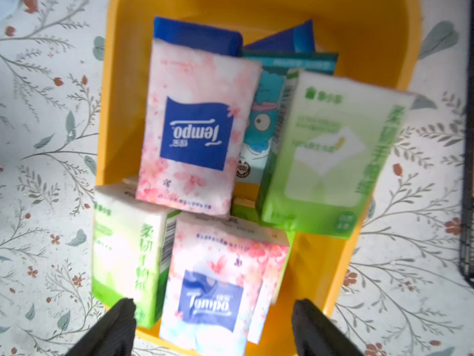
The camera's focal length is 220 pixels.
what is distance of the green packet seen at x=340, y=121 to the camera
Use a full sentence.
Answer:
From the viewpoint of this photo, the green packet seen at x=340, y=121 is 3.8 inches away.
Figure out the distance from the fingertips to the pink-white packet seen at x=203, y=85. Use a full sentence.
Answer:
From the fingertips, the distance to the pink-white packet seen at x=203, y=85 comes to 3.7 inches.
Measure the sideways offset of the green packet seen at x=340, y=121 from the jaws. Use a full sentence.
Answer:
The left/right gap between the gripper fingers and the green packet seen at x=340, y=121 measures 2.1 inches to the right.
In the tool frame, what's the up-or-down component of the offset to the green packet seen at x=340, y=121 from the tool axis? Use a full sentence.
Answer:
The tool-frame vertical offset from the gripper line to the green packet seen at x=340, y=121 comes out to 2.7 inches up.
